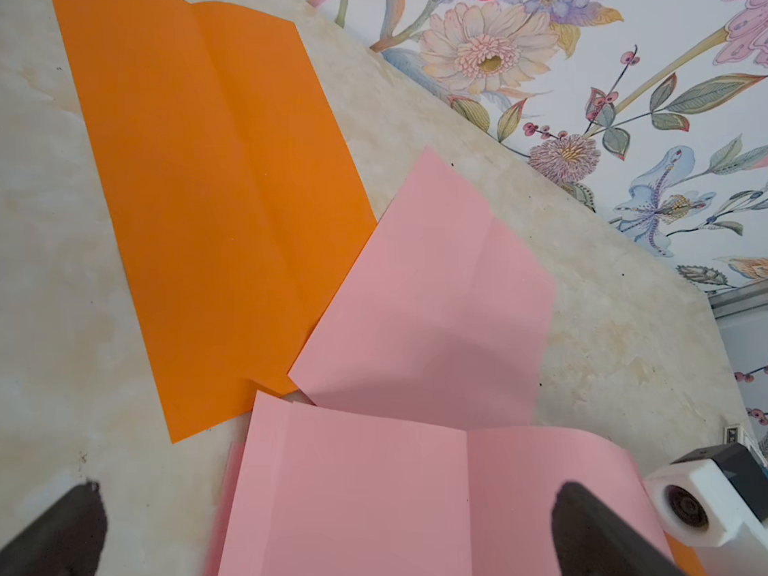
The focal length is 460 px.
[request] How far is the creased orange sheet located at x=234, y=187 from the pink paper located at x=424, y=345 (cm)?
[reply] 18.6 centimetres
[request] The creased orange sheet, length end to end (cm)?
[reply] 29.3 centimetres
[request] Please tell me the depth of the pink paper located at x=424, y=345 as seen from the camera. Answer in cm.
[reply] 36.3 centimetres
